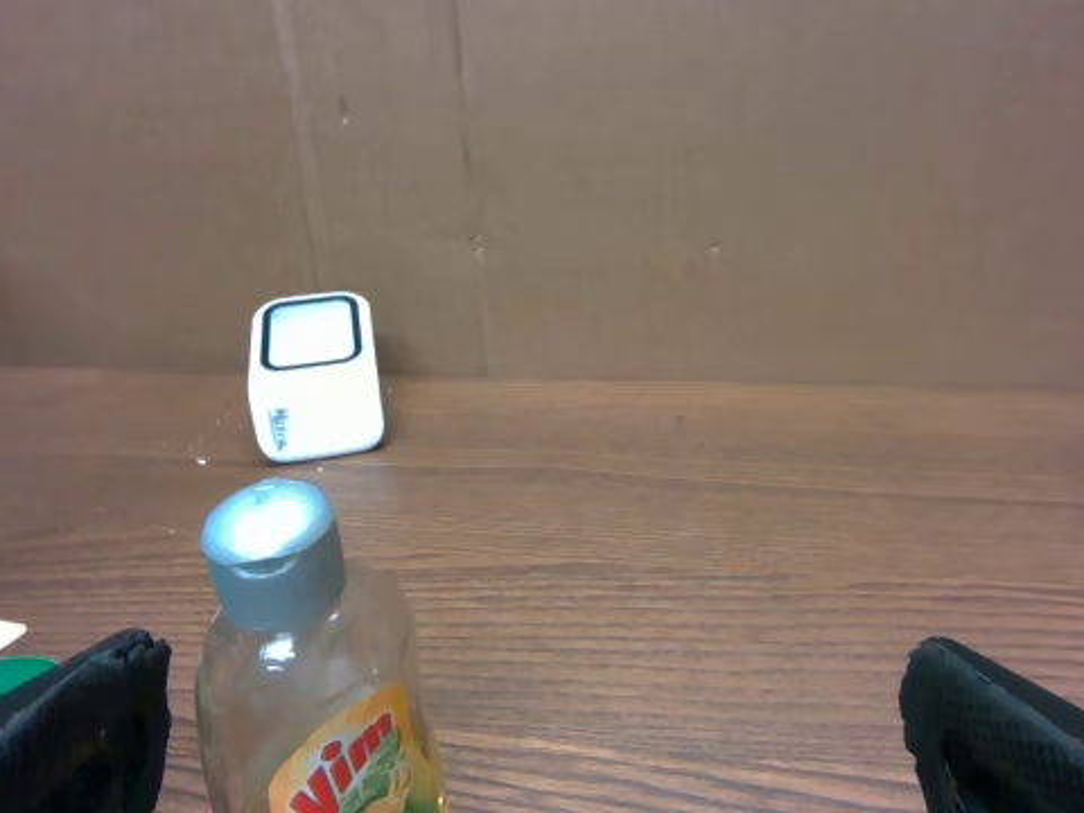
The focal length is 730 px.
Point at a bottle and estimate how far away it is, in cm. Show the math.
Location: (317, 741)
Endpoints: (204, 645), (414, 645)
Size in the image = 414 - 204 = 210 px
True size ≈ 5.4 cm
Distance = focal length × true size / size in the image = 730 × 5.4 / 210 = 18.8 cm
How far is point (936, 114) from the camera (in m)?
0.505
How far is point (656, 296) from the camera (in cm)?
60.0
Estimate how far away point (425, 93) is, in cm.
56.1
